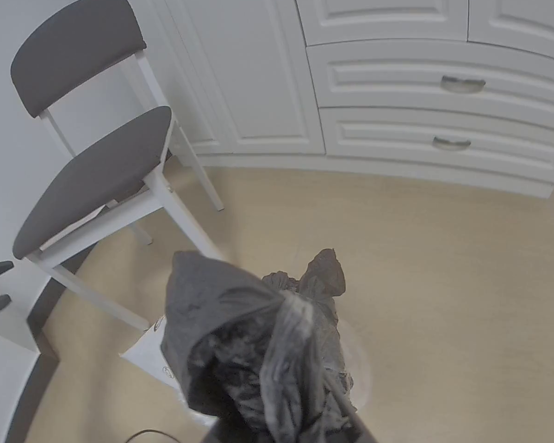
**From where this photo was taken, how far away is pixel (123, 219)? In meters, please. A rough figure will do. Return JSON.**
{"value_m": 0.39}

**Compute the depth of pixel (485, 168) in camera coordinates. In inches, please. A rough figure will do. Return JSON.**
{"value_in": 23}

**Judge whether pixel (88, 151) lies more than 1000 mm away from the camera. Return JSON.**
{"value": false}

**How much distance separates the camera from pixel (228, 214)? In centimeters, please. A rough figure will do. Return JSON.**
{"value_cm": 88}

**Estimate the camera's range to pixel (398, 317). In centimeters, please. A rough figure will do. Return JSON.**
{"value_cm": 49}

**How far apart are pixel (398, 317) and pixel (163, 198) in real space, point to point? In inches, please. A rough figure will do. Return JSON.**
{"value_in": 22}

